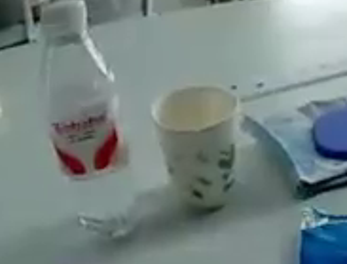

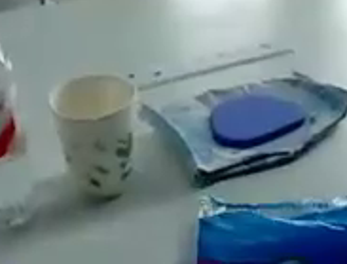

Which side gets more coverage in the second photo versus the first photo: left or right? right
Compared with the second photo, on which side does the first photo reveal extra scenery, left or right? left
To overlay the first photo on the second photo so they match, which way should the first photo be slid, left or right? left
